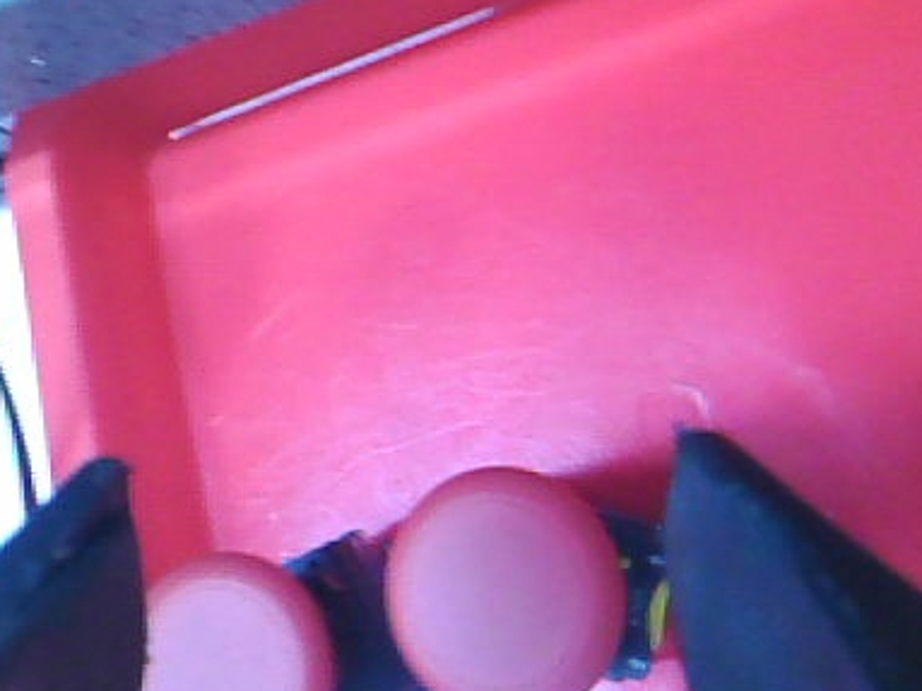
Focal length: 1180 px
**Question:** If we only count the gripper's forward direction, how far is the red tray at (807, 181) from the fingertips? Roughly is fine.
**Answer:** Roughly 14 cm.

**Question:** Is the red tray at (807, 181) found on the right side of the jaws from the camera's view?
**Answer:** Yes

